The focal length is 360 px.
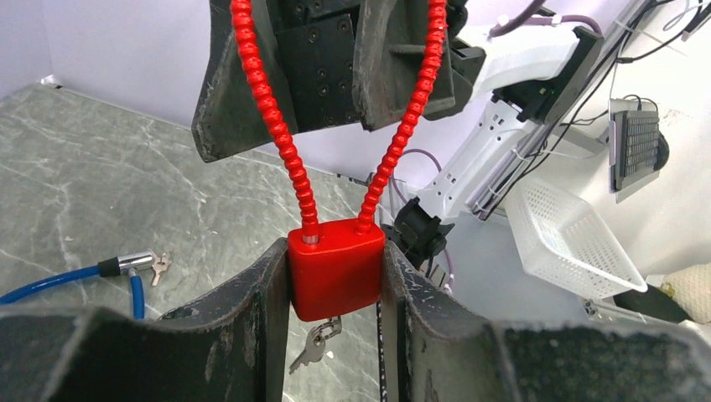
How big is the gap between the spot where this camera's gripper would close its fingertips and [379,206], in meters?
0.650

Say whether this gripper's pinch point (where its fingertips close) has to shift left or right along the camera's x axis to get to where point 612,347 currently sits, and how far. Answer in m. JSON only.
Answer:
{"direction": "right", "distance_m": 0.029}

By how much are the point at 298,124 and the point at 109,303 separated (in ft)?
1.342

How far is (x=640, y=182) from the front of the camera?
30.80 inches

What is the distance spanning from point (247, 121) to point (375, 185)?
0.056m

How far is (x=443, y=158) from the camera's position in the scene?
0.871 m

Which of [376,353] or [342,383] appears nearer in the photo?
[342,383]

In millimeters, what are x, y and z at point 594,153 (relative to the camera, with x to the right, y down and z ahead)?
(573, -119, 859)

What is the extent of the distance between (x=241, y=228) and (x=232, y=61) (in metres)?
0.512

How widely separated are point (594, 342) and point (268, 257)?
98 millimetres

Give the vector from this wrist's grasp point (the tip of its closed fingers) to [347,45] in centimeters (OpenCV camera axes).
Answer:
(0.3, -9.1, 1.8)

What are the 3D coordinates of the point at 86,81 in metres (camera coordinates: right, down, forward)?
(-0.566, -0.257, 0.757)

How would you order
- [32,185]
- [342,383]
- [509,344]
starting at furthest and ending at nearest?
[32,185], [342,383], [509,344]

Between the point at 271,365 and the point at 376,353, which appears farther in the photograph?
the point at 376,353

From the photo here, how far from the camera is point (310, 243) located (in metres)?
0.121

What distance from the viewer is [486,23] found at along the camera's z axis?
2.186ft

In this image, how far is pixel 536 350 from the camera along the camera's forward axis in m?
0.032

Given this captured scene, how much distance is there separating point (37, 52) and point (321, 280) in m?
0.883

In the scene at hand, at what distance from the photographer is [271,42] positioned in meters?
0.164

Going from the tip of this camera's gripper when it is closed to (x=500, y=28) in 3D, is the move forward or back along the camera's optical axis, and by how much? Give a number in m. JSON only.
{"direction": "forward", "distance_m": 0.211}

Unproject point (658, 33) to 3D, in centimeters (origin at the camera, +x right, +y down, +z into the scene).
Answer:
(55.6, -31.0, 65.6)

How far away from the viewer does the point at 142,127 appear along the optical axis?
714 mm

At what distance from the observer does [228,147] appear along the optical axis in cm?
12.7

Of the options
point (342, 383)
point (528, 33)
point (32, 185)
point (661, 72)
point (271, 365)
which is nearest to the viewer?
point (271, 365)

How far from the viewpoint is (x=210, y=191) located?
650mm

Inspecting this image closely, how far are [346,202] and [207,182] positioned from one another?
0.912 feet
